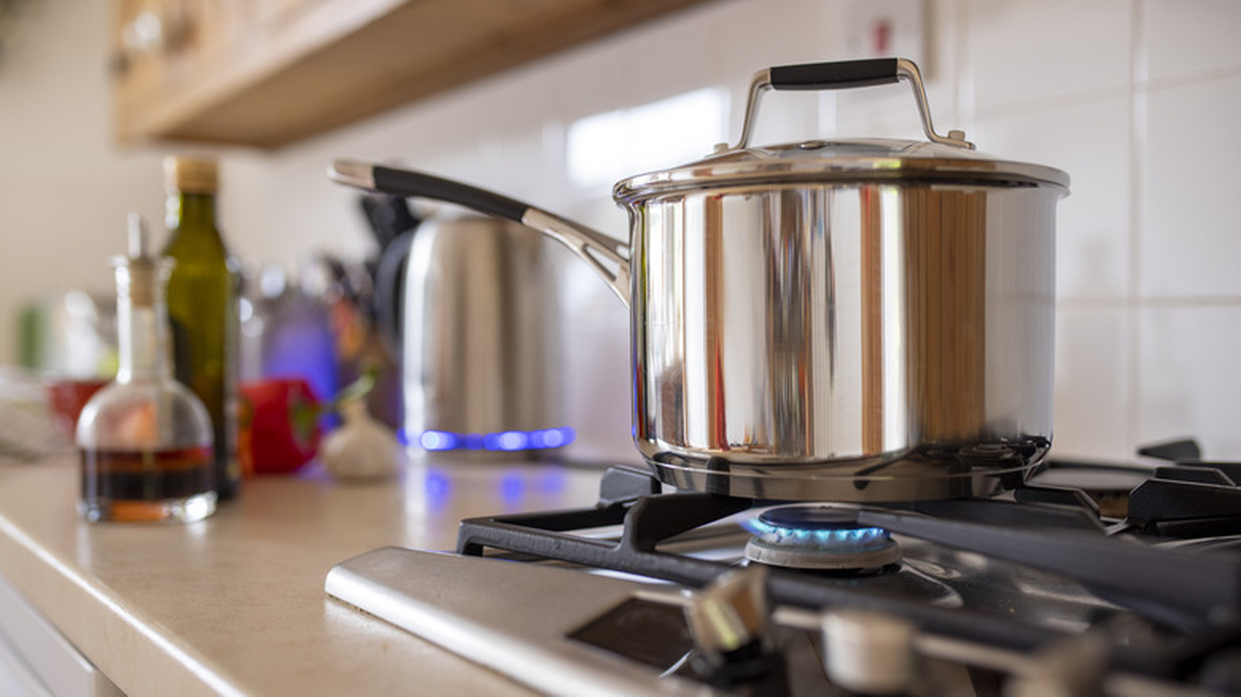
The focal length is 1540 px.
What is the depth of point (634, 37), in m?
1.381
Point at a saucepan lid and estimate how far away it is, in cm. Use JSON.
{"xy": [839, 151], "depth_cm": 73.3}
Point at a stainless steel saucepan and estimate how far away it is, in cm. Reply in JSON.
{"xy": [828, 307], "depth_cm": 71.2}
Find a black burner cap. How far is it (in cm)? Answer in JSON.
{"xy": [810, 517], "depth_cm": 78.1}
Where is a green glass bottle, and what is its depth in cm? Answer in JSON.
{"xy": [202, 304], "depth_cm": 115.5}
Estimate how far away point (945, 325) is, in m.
0.717
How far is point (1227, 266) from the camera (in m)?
0.955
